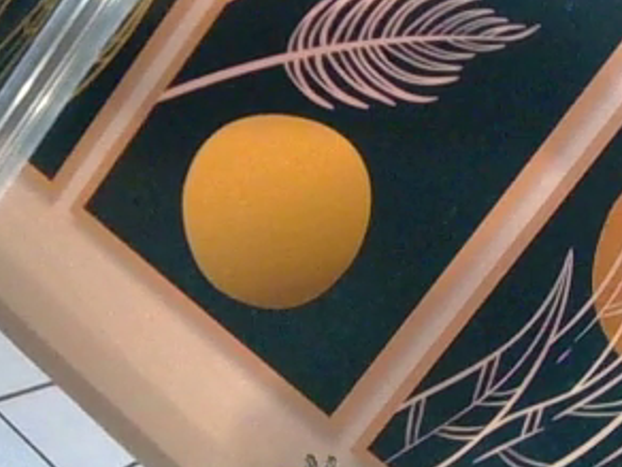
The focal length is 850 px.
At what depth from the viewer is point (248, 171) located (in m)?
0.774

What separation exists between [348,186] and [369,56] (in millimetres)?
117

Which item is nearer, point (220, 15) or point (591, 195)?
point (591, 195)

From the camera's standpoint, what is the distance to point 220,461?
779 millimetres

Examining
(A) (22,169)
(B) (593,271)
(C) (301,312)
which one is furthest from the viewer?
(A) (22,169)

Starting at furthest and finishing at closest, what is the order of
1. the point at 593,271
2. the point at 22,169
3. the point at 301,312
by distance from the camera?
the point at 22,169
the point at 301,312
the point at 593,271

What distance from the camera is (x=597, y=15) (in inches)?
27.58

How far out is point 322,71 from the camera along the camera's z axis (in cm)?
75.8

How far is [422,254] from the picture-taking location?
2.415 feet

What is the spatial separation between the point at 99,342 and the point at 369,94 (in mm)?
347

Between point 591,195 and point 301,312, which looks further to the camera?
point 301,312

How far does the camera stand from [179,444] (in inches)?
31.03

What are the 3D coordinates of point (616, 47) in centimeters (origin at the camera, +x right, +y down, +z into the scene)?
(25.3, -15.4, 69.7)

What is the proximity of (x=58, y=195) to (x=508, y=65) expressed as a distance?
44.1 centimetres

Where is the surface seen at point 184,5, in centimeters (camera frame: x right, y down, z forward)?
(-12.0, -21.6, 78.9)

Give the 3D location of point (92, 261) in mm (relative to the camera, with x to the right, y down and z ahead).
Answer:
(-211, 26, 811)

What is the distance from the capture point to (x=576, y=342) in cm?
70.6

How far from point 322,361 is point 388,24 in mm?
305

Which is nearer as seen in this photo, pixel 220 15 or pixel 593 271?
pixel 593 271

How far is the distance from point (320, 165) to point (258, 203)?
6.7 cm

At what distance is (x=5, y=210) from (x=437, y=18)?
1.503ft

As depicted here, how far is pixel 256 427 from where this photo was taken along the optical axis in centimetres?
77.1

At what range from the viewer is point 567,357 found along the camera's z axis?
70.7 centimetres
